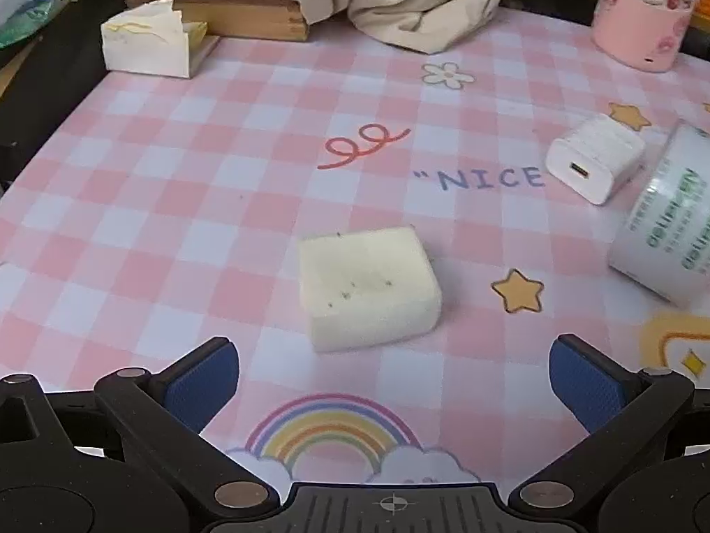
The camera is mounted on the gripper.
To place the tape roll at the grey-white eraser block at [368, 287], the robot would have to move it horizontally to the left in the image.
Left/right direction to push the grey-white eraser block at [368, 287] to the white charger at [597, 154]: right.
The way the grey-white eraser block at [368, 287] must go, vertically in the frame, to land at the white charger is up.
